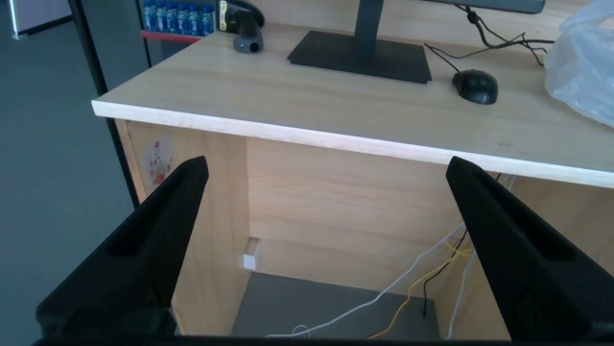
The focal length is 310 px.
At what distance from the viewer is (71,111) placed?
204.3 cm

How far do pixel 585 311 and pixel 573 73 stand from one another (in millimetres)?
525

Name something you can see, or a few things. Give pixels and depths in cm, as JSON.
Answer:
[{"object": "table", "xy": [287, 121], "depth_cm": 34.7}]

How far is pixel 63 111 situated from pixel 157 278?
2.538 m

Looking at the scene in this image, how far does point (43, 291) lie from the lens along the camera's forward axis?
129.0 centimetres

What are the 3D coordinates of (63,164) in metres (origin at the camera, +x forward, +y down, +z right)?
(1.761, -0.083, -1.378)

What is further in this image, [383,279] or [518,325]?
[383,279]

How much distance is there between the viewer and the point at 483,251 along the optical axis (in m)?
0.108

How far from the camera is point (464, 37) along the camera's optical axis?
0.723 m

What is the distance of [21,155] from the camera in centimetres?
179.0

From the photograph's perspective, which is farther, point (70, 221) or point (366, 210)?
point (70, 221)

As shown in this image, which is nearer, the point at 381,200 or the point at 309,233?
the point at 381,200

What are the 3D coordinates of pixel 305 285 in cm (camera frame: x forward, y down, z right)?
(126.7, 42.7, -1.1)

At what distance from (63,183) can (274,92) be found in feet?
5.892

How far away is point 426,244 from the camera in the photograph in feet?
3.569

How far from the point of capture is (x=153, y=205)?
0.097 metres

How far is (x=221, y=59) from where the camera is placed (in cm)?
50.5

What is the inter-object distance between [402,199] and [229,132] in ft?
2.472
